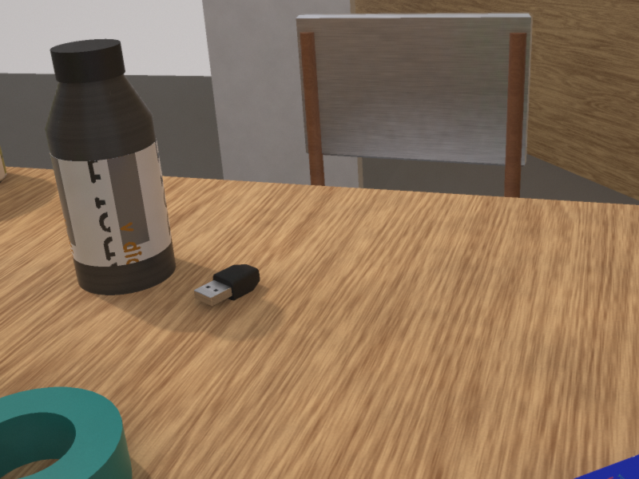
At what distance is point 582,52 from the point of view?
2.810 m

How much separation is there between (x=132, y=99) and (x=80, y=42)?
0.035 m

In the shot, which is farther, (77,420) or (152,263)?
(152,263)

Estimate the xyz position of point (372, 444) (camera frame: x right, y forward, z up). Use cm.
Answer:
(1.7, 26.0, -6.7)

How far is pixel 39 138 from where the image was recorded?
3914mm

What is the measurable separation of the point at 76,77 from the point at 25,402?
14.4 cm

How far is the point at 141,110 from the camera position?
1.154 ft

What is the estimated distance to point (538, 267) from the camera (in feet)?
1.201

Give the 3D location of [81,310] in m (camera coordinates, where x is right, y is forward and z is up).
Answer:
(-0.108, 0.357, -0.032)

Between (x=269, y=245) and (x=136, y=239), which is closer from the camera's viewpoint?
(x=136, y=239)

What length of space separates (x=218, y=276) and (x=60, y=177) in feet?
0.272

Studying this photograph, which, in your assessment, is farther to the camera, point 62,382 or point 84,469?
point 62,382

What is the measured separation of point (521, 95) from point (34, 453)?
1.215 metres

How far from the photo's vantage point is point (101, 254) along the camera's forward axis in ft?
1.181

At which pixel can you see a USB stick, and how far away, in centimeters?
(228, 284), 35.3 centimeters

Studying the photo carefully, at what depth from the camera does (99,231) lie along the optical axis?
355mm

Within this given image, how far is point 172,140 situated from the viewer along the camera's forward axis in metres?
3.741

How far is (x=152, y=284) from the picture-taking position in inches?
14.70
